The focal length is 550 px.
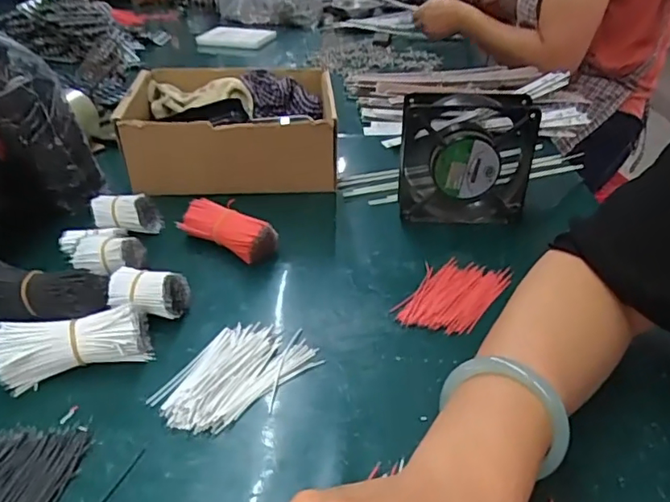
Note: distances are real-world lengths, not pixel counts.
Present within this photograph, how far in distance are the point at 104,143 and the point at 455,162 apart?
406 millimetres

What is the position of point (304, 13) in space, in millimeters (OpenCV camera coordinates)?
(-71, -565, 1319)

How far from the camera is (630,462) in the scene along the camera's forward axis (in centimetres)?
31.1

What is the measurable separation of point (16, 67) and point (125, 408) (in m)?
0.287

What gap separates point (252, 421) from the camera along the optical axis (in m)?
0.338

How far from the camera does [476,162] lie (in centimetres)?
50.0

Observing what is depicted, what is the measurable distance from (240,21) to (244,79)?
0.801 meters

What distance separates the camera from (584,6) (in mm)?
961

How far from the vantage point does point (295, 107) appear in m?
0.626

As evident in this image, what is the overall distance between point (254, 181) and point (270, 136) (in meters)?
0.059

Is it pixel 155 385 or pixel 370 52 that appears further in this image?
pixel 370 52

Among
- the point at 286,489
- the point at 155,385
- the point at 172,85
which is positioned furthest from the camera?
the point at 172,85

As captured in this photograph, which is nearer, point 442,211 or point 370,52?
point 442,211

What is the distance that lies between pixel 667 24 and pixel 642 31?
0.092 m

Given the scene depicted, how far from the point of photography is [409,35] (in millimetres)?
1184

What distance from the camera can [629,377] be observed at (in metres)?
0.374

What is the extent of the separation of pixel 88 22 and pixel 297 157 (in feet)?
2.021

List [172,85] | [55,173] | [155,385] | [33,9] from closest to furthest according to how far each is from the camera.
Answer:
[155,385]
[55,173]
[172,85]
[33,9]

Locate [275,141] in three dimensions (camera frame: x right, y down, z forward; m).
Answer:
(-0.056, -0.104, 0.531)

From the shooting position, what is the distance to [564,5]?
0.964m

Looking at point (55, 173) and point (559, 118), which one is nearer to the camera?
point (55, 173)

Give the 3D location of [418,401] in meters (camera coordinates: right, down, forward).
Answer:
(0.054, 0.096, 0.354)

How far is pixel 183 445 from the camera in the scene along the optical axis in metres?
0.326
